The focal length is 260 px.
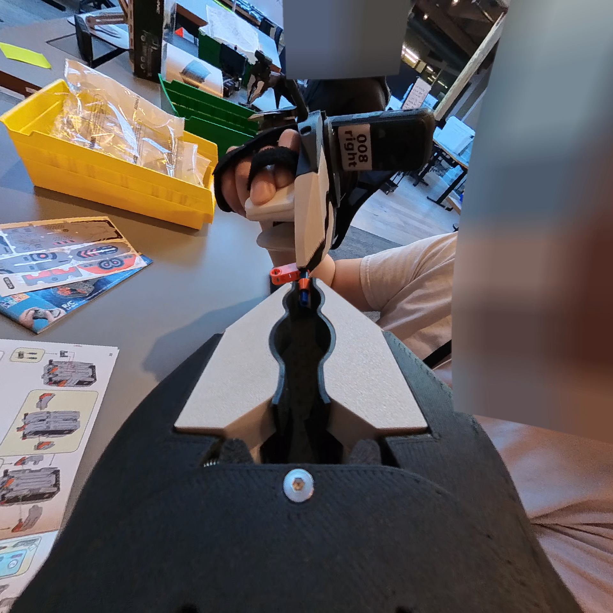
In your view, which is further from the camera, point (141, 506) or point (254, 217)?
point (254, 217)

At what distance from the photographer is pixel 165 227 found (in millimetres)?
509

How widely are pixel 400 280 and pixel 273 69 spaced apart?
1733mm

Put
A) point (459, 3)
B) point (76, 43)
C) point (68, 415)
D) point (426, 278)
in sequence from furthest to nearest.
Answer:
1. point (459, 3)
2. point (76, 43)
3. point (426, 278)
4. point (68, 415)

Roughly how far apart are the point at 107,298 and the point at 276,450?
32.2 centimetres

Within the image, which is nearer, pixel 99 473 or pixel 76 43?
pixel 99 473

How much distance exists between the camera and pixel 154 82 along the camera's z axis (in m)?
0.859

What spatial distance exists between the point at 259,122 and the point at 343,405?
3.067ft

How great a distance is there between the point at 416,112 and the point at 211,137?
0.603 m

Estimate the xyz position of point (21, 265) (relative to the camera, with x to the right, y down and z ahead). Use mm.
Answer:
(-382, -55, 344)

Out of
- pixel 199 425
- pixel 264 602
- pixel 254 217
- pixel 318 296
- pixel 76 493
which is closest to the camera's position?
pixel 264 602

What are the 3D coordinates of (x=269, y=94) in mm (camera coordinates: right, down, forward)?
(-197, -1133, 1372)

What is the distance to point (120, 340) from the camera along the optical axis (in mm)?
346

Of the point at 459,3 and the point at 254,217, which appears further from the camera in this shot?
the point at 459,3

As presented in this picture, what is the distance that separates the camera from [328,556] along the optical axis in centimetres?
4.2

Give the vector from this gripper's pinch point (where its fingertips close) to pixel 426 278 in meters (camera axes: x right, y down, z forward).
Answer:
(0.183, -0.028, 0.239)

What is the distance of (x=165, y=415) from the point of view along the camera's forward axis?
67 mm

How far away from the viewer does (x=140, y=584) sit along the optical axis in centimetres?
3.9

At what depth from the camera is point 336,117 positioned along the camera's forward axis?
239 mm

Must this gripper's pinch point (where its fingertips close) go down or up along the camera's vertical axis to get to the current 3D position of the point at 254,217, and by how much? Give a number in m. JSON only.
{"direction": "up", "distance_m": 0.049}

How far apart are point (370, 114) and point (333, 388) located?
0.246 m

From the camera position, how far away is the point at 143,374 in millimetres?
335

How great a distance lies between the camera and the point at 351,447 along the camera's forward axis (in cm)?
7.1

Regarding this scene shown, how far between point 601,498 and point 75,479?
46.0 centimetres

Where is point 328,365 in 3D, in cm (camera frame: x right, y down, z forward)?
(0.7, 1.9, 8.2)

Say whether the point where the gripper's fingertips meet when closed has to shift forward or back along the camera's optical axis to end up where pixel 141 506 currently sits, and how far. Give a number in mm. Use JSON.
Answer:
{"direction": "back", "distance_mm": 105}

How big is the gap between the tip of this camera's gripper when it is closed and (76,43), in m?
1.222
